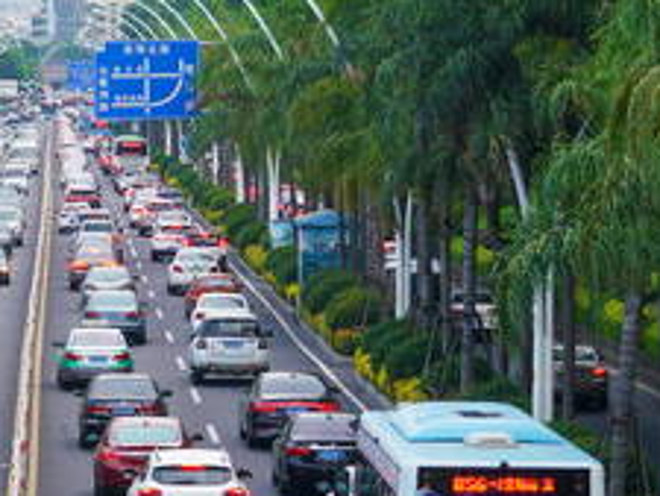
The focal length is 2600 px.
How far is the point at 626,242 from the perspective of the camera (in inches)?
1293

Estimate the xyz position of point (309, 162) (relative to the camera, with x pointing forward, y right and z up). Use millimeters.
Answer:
(69852, -563, 2262)

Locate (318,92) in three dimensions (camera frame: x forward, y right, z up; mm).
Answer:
(62510, -300, 3694)

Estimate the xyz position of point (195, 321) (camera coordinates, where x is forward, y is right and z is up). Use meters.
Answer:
(66.15, -3.41, -1.86)

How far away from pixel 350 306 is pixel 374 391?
10373mm

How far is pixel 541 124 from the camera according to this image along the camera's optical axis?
43096mm

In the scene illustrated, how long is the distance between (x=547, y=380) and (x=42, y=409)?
14.5 metres

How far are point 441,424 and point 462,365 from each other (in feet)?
70.7

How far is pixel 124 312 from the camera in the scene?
67.5 m

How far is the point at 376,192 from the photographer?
57.3m

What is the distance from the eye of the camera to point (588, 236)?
3417cm

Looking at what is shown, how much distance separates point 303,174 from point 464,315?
22900mm

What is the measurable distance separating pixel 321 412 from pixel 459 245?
34.6 m

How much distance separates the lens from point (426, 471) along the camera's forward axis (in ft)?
89.8

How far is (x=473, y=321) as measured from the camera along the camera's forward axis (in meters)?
50.7

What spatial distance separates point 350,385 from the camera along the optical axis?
5832cm

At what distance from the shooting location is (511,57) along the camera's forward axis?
146 feet
